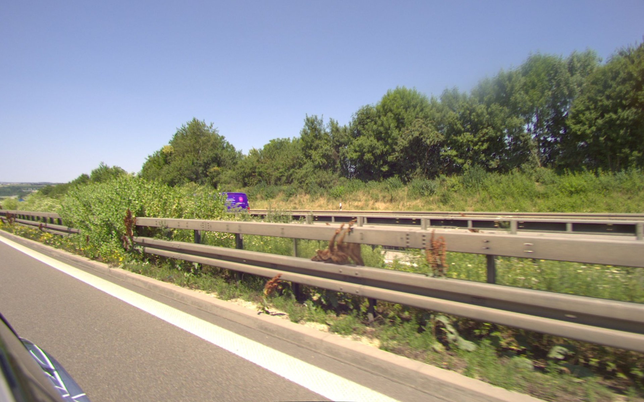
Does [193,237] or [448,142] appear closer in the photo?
[193,237]

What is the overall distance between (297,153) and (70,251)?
33251 mm

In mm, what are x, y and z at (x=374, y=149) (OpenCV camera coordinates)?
(5683, -4815, 33072)

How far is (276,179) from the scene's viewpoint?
141 feet

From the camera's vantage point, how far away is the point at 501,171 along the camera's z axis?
2757 centimetres

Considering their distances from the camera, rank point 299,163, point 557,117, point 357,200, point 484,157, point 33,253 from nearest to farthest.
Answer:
1. point 33,253
2. point 557,117
3. point 484,157
4. point 357,200
5. point 299,163

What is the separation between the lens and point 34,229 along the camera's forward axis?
14.7m

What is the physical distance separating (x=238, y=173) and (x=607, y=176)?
40.1 m

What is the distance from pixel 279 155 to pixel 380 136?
1601 cm

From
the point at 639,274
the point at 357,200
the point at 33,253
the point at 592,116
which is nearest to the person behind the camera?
the point at 639,274

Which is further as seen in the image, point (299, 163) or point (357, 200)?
point (299, 163)

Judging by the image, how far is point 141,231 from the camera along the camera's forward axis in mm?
8276

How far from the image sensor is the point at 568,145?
24453 mm

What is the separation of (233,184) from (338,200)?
21.5 meters

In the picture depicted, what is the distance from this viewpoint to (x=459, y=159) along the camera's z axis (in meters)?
28.1

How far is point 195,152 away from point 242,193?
2183 inches

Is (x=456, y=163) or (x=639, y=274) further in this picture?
(x=456, y=163)

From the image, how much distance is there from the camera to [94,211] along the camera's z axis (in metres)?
9.25

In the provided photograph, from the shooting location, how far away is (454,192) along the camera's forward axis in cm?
2693

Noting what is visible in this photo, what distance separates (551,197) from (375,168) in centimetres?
1574

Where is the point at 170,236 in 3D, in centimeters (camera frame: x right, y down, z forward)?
(-375, 92, 854)

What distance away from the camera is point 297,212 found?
24.8 ft

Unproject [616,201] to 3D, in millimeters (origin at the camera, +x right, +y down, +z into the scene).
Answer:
(17529, 97, 19605)
